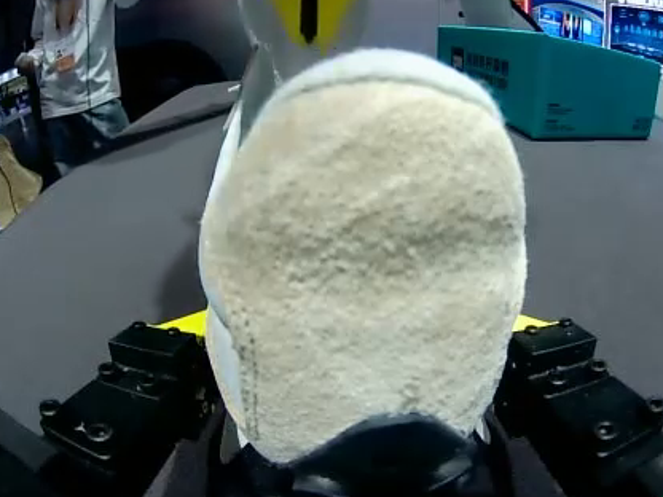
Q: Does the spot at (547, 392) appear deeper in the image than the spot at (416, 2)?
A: No
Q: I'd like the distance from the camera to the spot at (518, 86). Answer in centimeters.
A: 36.3 centimetres
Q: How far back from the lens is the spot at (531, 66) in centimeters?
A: 32.5 centimetres
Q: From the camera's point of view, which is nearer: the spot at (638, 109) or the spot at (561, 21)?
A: The spot at (638, 109)
